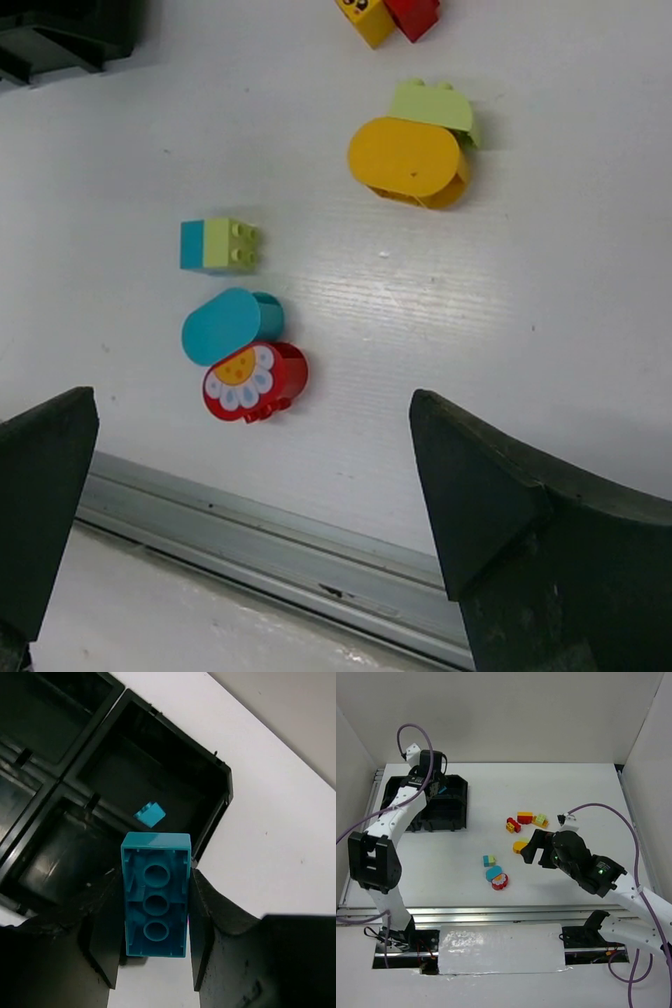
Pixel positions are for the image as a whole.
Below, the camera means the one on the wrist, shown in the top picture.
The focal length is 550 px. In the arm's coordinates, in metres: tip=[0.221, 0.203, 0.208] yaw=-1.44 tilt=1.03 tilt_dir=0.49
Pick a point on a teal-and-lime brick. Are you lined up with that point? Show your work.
Teal-and-lime brick: at (219, 243)
Going straight down, the gripper lands at: (436, 382)
Gap right in the picture ≈ -0.127 m
Gap up in the picture ≈ 0.086 m
Picture right, in the arm's axes = (cos(yaw), sin(yaw)) = (cos(-1.44), sin(-1.44)) = (0.130, -0.991)
Picture up, in the arm's axes = (-sin(yaw), cos(yaw)) = (0.991, 0.130)
Move = gap right × picture right + gap up × picture up = -0.127 × (0.130, -0.991) + 0.086 × (0.991, 0.130) = (0.069, 0.137) m
New position = tip + move = (0.221, 0.203) + (0.069, 0.137) = (0.290, 0.340) m
Length of the move = √(0.069² + 0.137²) = 0.153 m
Lined up (within 0.02 m)? 0.153 ≥ 0.02, so no
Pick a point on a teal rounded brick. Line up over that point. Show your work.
Teal rounded brick: at (228, 326)
Going straight down, the gripper lands at: (436, 382)
Gap right in the picture ≈ -0.120 m
Gap up in the picture ≈ 0.034 m
Picture right, in the arm's axes = (cos(yaw), sin(yaw)) = (cos(-1.44), sin(-1.44)) = (0.130, -0.991)
Picture up, in the arm's axes = (-sin(yaw), cos(yaw)) = (0.991, 0.130)
Move = gap right × picture right + gap up × picture up = -0.120 × (0.130, -0.991) + 0.034 × (0.991, 0.130) = (0.018, 0.123) m
New position = tip + move = (0.221, 0.203) + (0.018, 0.123) = (0.239, 0.326) m
Length of the move = √(0.018² + 0.123²) = 0.124 m
Lined up already (within 0.02 m)? 0.124 ≥ 0.02, so no
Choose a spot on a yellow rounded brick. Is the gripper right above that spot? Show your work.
Yellow rounded brick: at (408, 161)
Going straight down, the gripper lands at: (436, 382)
Gap right in the picture ≈ -0.005 m
Gap up in the picture ≈ 0.119 m
Picture right, in the arm's axes = (cos(yaw), sin(yaw)) = (cos(-1.44), sin(-1.44)) = (0.130, -0.991)
Picture up, in the arm's axes = (-sin(yaw), cos(yaw)) = (0.991, 0.130)
Move = gap right × picture right + gap up × picture up = -0.005 × (0.130, -0.991) + 0.119 × (0.991, 0.130) = (0.117, 0.020) m
New position = tip + move = (0.221, 0.203) + (0.117, 0.020) = (0.338, 0.223) m
Length of the move = √(0.117² + 0.020²) = 0.119 m
Lined up (within 0.02 m)? 0.119 ≥ 0.02, so no
